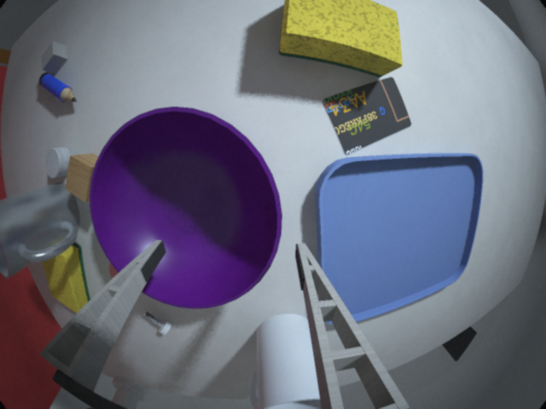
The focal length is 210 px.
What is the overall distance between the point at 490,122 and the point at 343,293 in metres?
0.339

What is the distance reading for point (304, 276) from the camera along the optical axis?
0.093 m

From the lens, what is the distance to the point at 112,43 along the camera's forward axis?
0.126m

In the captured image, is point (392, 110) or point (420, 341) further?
point (420, 341)

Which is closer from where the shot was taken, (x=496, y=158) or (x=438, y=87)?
(x=438, y=87)

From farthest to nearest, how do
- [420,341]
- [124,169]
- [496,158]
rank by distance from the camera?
1. [420,341]
2. [496,158]
3. [124,169]

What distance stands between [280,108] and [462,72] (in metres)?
0.264

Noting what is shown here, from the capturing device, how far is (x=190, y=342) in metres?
0.224

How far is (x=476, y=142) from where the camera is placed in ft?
0.590

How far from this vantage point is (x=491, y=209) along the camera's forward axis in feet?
0.690

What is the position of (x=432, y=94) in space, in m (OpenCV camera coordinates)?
(0.179, -0.124, 0.163)

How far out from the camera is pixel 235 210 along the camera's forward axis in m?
0.175

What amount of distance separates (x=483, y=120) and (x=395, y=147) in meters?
0.192

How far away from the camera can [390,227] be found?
19.5cm

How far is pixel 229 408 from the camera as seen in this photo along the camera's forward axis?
3.908 ft

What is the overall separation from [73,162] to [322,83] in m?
0.235

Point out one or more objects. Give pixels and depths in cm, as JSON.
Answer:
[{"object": "cube", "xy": [80, 175], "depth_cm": 12.9}, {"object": "mug", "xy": [284, 365], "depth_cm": 14.8}, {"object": "bowl", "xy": [187, 205], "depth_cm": 17.3}, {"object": "tray", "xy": [396, 226], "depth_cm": 19.5}, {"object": "sponge", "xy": [343, 34], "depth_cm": 11.3}, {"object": "card", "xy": [367, 113], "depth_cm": 16.6}]

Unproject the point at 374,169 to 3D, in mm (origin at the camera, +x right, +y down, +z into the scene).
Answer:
(95, -32, 178)
